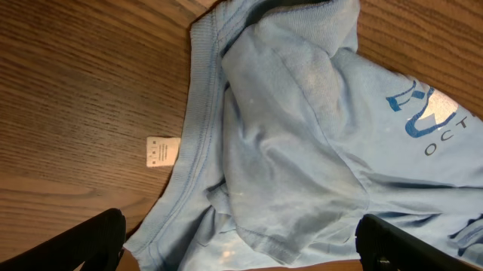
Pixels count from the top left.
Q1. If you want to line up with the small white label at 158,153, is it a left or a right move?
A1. left

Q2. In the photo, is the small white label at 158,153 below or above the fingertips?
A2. above

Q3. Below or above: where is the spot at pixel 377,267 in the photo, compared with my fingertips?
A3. below

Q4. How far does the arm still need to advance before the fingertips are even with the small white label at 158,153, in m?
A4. 0.091 metres

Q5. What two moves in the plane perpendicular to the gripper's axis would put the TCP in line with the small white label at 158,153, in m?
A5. 0.064 metres to the left, 0.022 metres down

